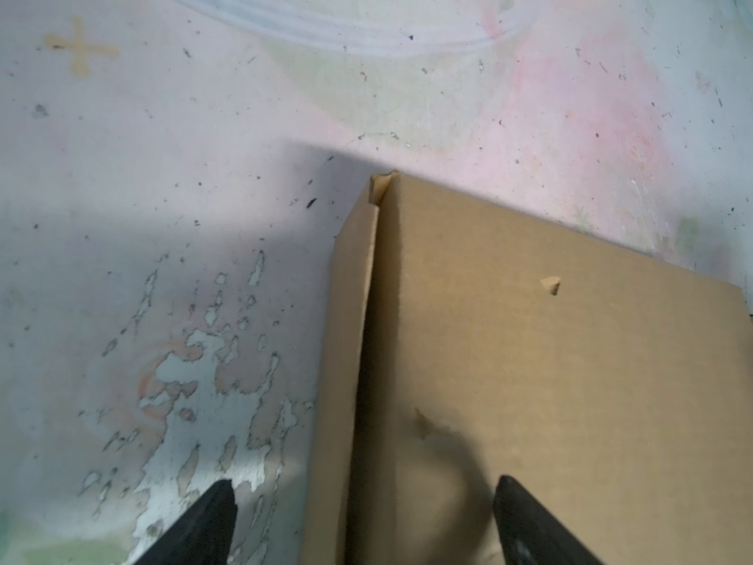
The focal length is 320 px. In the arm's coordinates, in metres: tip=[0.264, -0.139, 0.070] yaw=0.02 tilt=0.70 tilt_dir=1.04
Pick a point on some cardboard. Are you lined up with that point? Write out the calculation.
Cardboard: at (550, 359)
Where the gripper would land if lowered vertically: (316, 434)
Offset right in the image ≈ 0.081 m
Offset up in the image ≈ 0.031 m
Image right, in the arm's axes = (cos(yaw), sin(yaw)) = (cos(0.02), sin(0.02)) = (1.000, 0.020)
Image up, in the arm's axes = (-sin(yaw), cos(yaw)) = (-0.020, 1.000)
Move = offset right × image right + offset up × image up = 0.081 × (1.000, 0.020) + 0.031 × (-0.020, 1.000) = (0.080, 0.033) m
New position = tip + move = (0.264, -0.139) + (0.080, 0.033) = (0.344, -0.106) m
Length of the move = √(0.080² + 0.033²) = 0.087 m
Lined up (within 0.02 m)? 0.087 ≥ 0.02, so no
